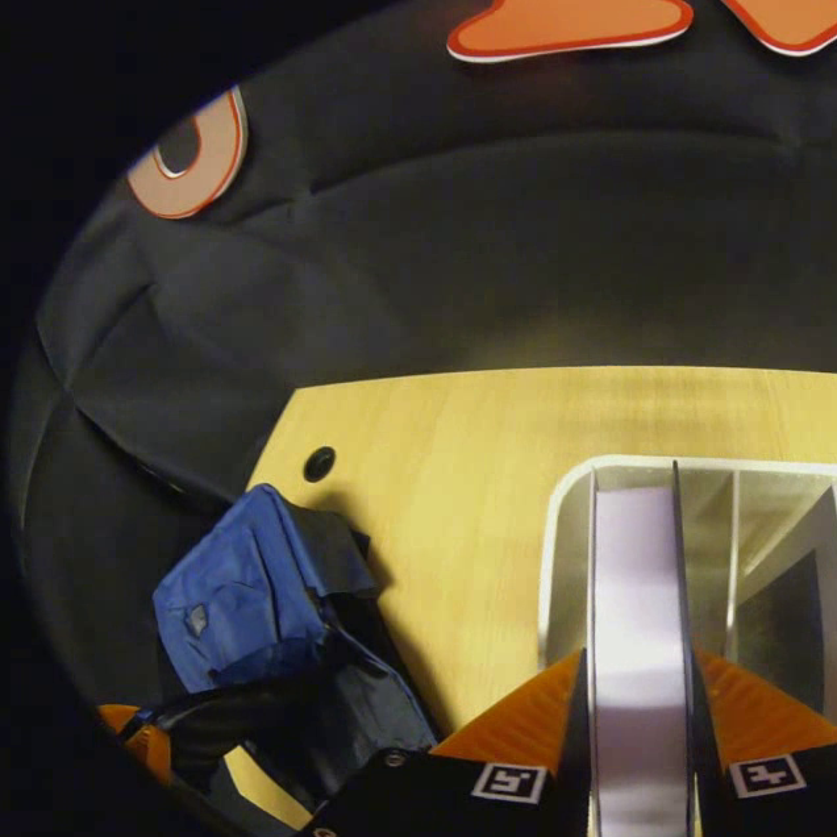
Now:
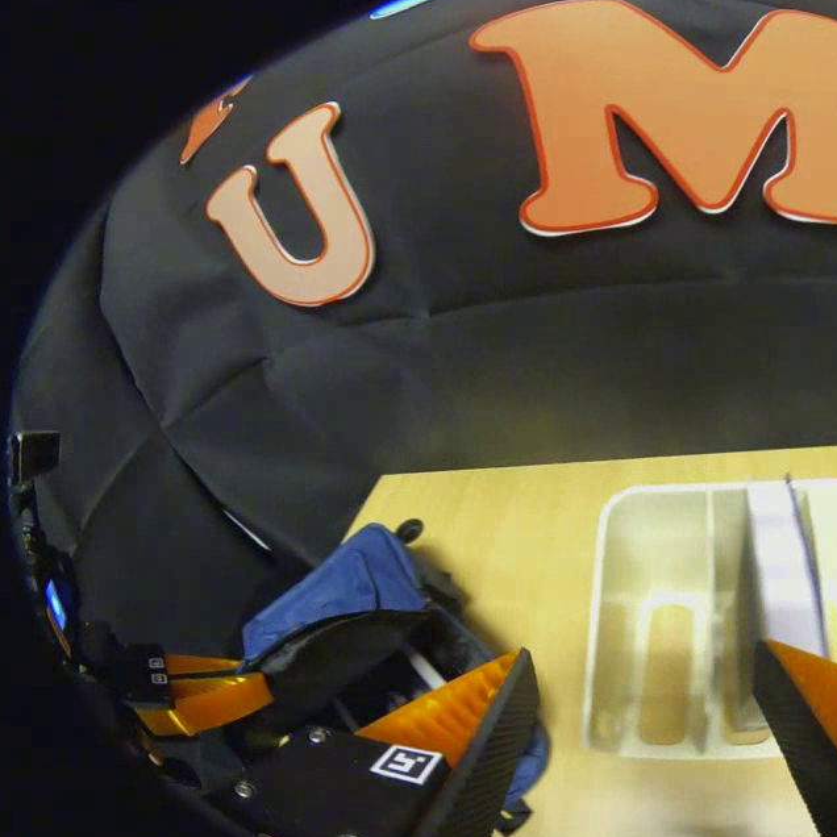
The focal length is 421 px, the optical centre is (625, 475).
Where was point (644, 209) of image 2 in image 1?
[664, 29]
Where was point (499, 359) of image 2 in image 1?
[416, 240]
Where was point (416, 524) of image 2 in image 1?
[328, 454]
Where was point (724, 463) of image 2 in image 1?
[721, 384]
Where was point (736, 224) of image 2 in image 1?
[815, 77]
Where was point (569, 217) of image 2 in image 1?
[529, 37]
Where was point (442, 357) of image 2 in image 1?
[341, 244]
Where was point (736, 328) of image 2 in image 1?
[779, 211]
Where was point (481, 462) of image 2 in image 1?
[406, 372]
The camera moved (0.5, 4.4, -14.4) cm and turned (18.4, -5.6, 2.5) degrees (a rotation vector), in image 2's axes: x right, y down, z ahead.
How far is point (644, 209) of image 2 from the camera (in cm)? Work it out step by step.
Match in image 1: (664, 29)
Lens distortion: too large to triangulate
Depth ≈ 29.1 cm
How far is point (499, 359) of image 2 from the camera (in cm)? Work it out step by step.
Match in image 1: (416, 240)
Lens distortion: too large to triangulate
Depth ≈ 45.9 cm
